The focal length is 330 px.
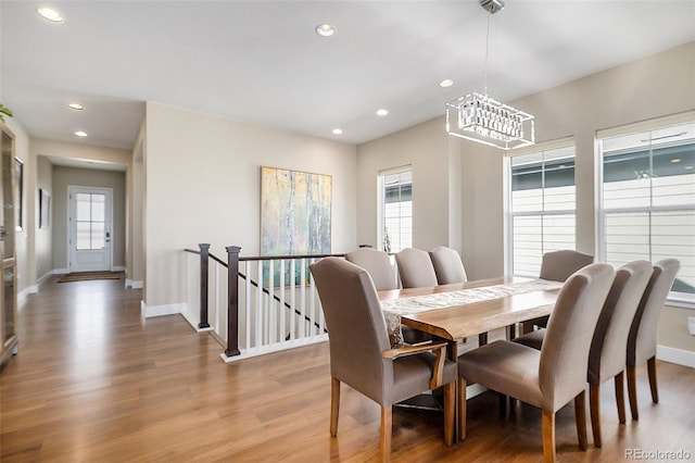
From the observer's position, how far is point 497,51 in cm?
304

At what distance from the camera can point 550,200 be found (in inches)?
155

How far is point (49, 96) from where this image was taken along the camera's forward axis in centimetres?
402

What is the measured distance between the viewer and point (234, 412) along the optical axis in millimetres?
2160

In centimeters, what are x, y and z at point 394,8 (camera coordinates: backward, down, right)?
(-245, -163, 35)

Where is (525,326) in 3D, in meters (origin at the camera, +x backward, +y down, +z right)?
(-3.01, 0.85, 1.59)

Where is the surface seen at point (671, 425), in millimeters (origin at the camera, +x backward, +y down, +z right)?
(-2018, 1169, 1954)

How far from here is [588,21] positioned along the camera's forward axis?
8.50 ft

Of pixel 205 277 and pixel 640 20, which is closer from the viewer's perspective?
pixel 640 20

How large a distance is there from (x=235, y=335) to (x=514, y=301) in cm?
233

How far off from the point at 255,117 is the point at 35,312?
4.04 metres

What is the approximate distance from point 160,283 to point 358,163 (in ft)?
12.7

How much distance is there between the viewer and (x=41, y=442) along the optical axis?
1833 mm

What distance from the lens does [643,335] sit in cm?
210

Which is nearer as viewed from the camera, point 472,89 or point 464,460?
point 464,460

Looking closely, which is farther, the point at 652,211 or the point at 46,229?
the point at 46,229

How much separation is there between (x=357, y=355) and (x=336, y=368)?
277mm

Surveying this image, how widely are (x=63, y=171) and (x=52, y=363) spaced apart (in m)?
7.54

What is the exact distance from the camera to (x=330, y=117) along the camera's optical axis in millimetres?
4879

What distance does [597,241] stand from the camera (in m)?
3.51

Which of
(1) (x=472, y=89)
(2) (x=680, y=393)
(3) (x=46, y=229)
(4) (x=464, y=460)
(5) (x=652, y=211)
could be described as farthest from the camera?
(3) (x=46, y=229)

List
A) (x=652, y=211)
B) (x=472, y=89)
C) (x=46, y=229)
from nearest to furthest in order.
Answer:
(x=652, y=211) < (x=472, y=89) < (x=46, y=229)

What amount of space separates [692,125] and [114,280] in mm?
9653
